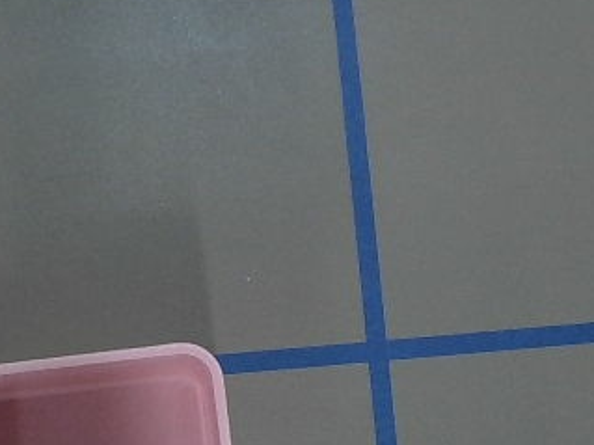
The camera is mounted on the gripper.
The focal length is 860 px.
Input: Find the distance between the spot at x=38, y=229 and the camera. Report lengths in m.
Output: 0.425 m.
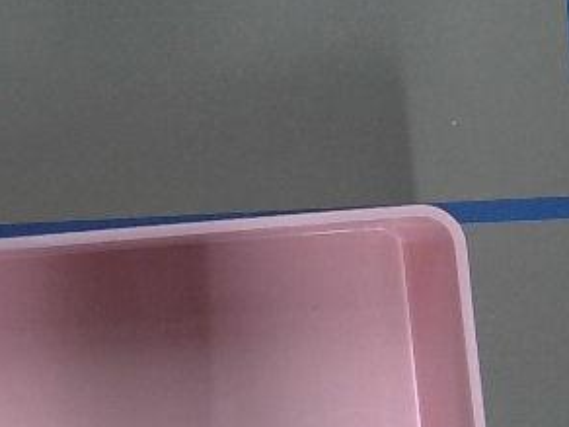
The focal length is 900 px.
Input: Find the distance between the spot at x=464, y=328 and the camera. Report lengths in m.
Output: 0.326 m.
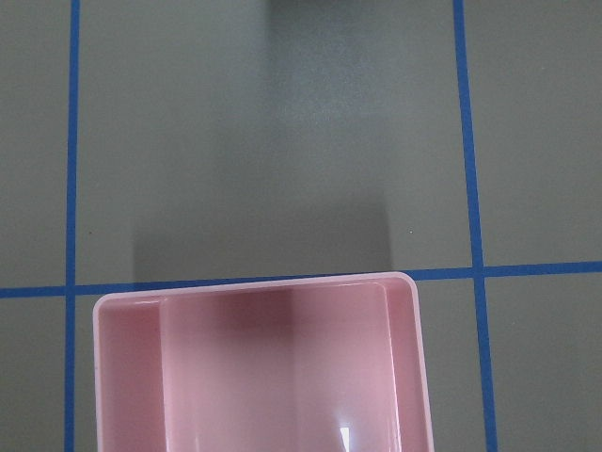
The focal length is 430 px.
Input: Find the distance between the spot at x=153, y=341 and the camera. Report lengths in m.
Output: 0.417 m.
